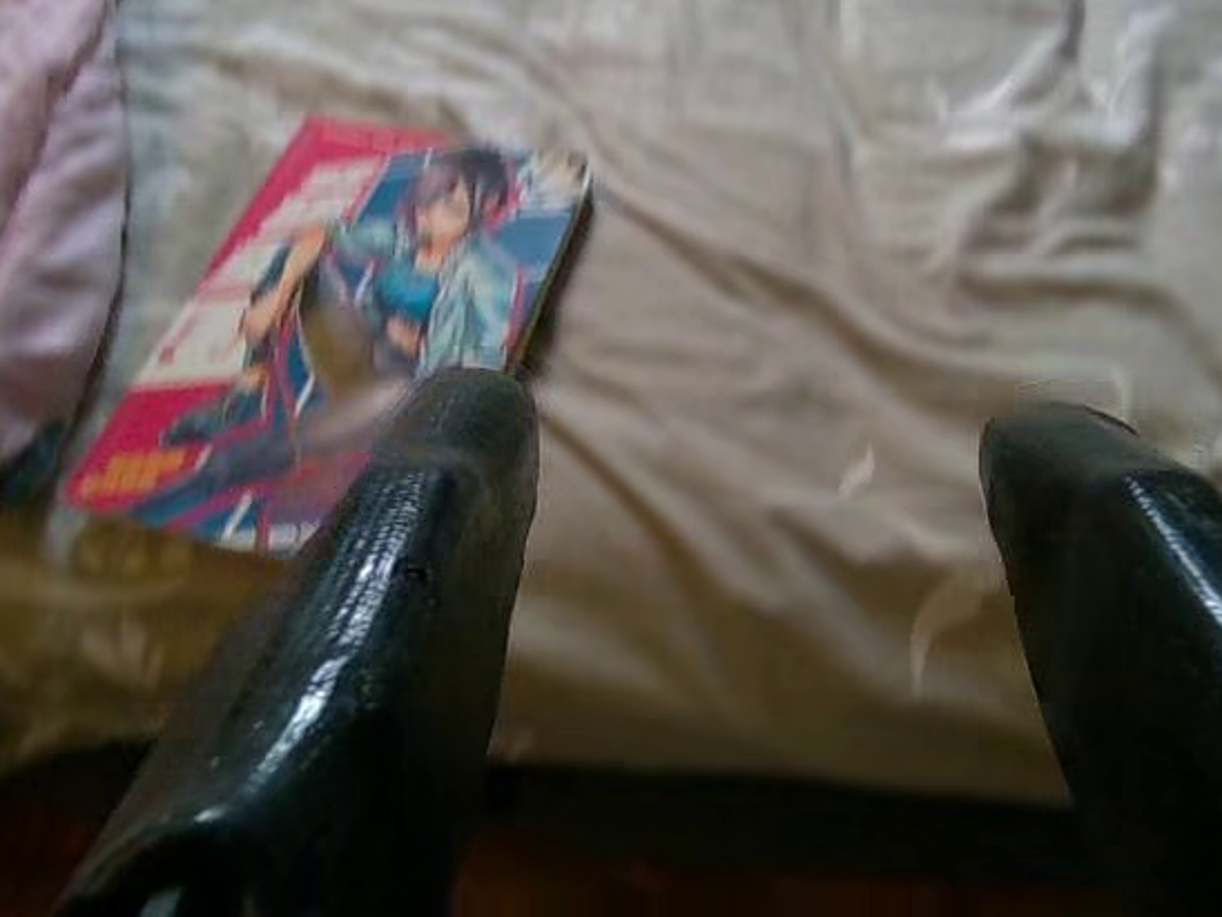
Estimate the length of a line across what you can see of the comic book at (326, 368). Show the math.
Real span ≈ 20.8 cm
Opposite edges: (213, 541), (476, 143)
Apparent span = √((476 − 213)² + (541 − 143)²) = 477 px
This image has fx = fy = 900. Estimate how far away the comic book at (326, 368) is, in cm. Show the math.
Distance = focal length × real span / apparent span = 900 × 20.8 / 477 = 39.2 cm
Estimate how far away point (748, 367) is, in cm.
37.0
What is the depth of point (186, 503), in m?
0.329
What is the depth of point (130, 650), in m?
0.340
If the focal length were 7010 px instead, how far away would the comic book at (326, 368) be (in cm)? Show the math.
Distance = focal length × real span / apparent span = 7010 × 20.8 / 477 = 305.7 cm
